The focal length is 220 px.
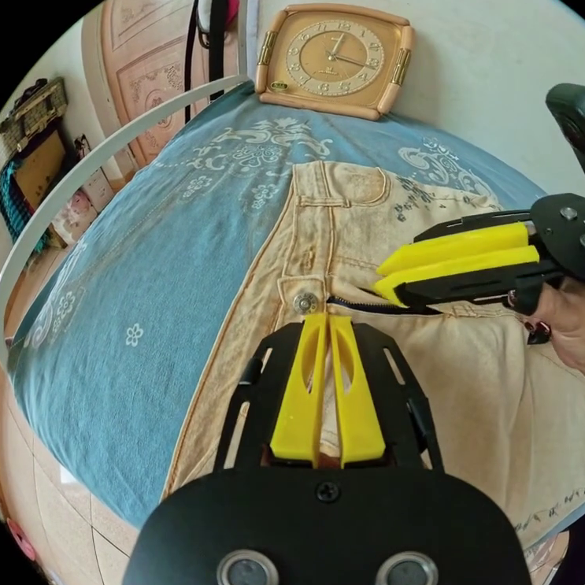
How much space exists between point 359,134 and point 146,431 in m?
0.618

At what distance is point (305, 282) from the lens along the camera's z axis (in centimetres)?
21.7

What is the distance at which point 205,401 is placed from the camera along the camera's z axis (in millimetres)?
169

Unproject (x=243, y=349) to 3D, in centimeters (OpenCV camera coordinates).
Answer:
(-4.4, 4.9, 18.9)

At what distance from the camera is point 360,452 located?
53 millimetres

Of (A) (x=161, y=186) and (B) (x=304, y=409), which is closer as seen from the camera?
(B) (x=304, y=409)

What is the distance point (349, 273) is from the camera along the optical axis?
0.724ft

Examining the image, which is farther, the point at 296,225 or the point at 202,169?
the point at 202,169

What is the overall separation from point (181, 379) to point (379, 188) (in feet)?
1.072

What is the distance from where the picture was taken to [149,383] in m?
0.178

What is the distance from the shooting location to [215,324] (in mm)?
206

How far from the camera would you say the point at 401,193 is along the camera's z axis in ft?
0.907

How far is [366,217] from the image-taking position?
0.838 feet

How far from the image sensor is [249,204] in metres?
0.293

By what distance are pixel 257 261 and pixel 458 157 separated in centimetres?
59.3

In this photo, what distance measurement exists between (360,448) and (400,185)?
1.104 feet

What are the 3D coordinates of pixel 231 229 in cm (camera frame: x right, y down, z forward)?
(-7.6, -7.8, 26.9)

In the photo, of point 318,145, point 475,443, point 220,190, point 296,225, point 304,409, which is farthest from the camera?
point 318,145

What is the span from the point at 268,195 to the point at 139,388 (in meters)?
0.279

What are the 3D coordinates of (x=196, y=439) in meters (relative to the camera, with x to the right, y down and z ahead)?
(-0.086, 0.118, 0.152)

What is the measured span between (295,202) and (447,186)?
31.8cm

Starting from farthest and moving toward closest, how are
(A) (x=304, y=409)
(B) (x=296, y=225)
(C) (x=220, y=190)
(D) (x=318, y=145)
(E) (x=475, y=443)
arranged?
(D) (x=318, y=145) > (C) (x=220, y=190) > (B) (x=296, y=225) > (E) (x=475, y=443) > (A) (x=304, y=409)

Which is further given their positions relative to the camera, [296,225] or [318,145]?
[318,145]
